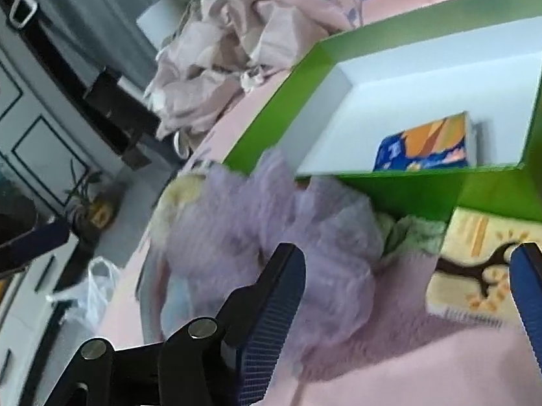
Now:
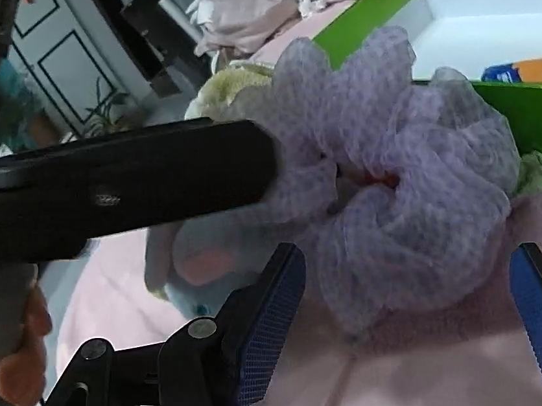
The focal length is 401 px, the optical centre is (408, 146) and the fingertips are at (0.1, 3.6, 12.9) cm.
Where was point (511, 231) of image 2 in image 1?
[385, 283]
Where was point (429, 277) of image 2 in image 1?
[326, 322]
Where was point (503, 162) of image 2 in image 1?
[363, 238]
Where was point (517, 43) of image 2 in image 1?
[418, 103]
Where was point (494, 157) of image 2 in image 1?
[357, 235]
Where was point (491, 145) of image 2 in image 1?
[354, 226]
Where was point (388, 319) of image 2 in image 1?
[313, 353]
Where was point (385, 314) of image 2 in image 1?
[309, 350]
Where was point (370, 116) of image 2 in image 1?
[270, 216]
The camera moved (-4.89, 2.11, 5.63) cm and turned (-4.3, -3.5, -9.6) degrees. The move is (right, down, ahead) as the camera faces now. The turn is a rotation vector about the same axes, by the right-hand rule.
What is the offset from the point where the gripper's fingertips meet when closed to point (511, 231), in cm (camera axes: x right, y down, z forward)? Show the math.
Same point in image 1: (385, 283)
Lens distortion: small
Corrected for the turn = (385, 283) rotated by (4.3, 3.5, 9.6) degrees = (390, 246)
Parallax in x = 390 − 511 = -121 px
Pixels from centre = 390 − 408 = -18 px
Depth = (focal length × move right − pixels from centre × move ahead) ÷ parallax = (401 × (-4.89) − (-18) × 5.63) ÷ (-121) = (-1960.89 − (-101.34)) ÷ (-121) = -1859.55 ÷ (-121) = 15.4 cm
Right of the camera ≈ 4.1 cm
Down from the camera ≈ 3.4 cm
Offset = (right, down, depth) − fingertips = (4.1, 3.4, 15.4) − (0.1, 3.6, 12.9) = (4.0, -0.2, 2.5) cm
Between the fingers? no
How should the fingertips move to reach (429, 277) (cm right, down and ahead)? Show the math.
Same point in image 1: (326, 322)
Lens distortion: too large to triangulate
Depth by eye ≈ 12.9 cm
Right of the camera ≈ 0.7 cm
Down from the camera ≈ 4.4 cm
Offset = (right, down, depth) − fingertips = (0.7, 4.4, 12.9) − (0.1, 3.6, 12.9) = (0.6, 0.8, 0.0) cm
Between the fingers? yes
